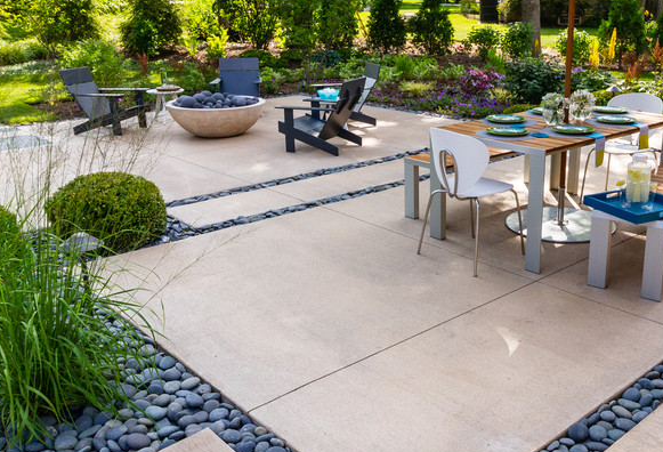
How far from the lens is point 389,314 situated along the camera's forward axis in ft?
11.5

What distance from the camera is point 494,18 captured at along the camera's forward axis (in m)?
22.0

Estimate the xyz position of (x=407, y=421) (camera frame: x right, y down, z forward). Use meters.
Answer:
(0.31, 0.77, 2.63)

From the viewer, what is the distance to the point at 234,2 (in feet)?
41.5

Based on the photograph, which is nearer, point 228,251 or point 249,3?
point 228,251

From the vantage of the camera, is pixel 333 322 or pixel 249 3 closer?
pixel 333 322

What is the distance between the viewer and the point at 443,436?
253 cm

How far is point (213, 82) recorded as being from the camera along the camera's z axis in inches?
375

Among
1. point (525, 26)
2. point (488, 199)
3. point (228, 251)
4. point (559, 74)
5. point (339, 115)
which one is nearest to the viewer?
point (228, 251)

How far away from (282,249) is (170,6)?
1001 cm

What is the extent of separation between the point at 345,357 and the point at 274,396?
40cm

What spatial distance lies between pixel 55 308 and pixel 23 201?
2.03 ft

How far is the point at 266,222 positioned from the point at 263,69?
6.90 m

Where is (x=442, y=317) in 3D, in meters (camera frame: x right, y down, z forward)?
(0.59, 0.47, 3.42)

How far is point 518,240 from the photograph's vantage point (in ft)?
14.5

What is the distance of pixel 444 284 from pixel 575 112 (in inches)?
62.2

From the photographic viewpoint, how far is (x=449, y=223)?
4779 mm

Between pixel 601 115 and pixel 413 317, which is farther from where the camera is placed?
pixel 601 115

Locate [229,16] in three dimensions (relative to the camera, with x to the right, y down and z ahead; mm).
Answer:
(-1891, -4039, 12765)

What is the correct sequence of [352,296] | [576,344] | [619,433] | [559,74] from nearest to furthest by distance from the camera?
[619,433] → [576,344] → [352,296] → [559,74]

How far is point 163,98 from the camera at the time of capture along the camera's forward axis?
866 cm

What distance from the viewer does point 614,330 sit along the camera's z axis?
3.18 meters

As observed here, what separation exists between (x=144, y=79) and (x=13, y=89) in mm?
1873
